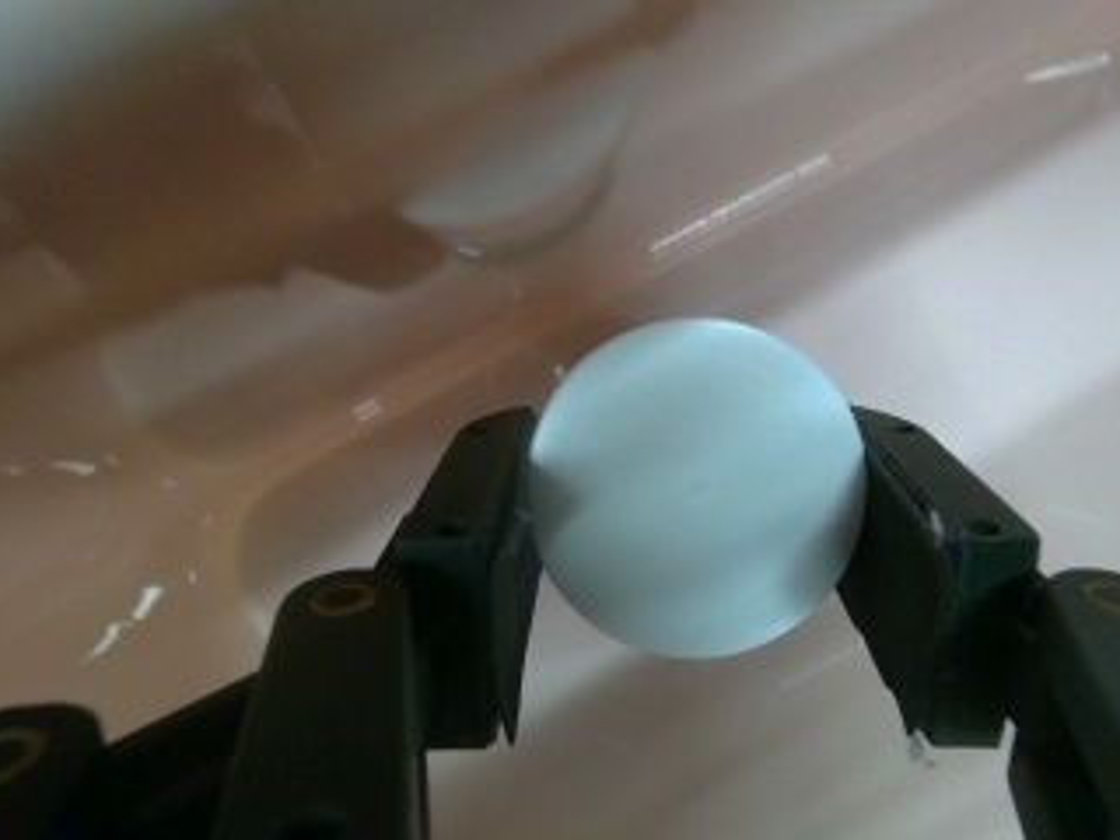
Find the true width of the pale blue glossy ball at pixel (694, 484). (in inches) 1.6 in
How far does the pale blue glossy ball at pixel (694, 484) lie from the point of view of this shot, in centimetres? 8.8 cm
